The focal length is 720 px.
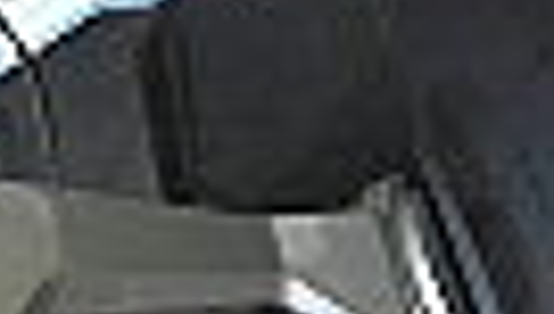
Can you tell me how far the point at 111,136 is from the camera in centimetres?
56.8

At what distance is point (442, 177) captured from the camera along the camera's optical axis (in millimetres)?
395

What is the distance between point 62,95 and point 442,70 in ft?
1.033

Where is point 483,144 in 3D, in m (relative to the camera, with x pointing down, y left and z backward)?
(-0.007, -0.123, -0.421)

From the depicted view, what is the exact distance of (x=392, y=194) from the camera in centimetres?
36.8

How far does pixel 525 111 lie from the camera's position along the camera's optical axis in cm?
41.5

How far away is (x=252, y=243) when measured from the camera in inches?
10.10

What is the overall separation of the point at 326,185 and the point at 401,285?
0.178m

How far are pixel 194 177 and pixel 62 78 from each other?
147 millimetres

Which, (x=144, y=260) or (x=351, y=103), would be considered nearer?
(x=144, y=260)

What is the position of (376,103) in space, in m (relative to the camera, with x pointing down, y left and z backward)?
(-0.037, -0.069, -0.496)

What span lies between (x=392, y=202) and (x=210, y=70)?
26.8cm

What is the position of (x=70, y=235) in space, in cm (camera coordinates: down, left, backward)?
(1.9, 4.9, -17.7)

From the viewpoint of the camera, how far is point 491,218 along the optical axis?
1.329ft

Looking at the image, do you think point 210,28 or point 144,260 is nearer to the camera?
point 144,260

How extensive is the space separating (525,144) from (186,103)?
0.279 meters

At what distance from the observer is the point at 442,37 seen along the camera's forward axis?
45.4cm

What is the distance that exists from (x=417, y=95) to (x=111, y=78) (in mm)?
254

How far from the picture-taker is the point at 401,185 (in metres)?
0.377

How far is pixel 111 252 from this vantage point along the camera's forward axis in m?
0.189
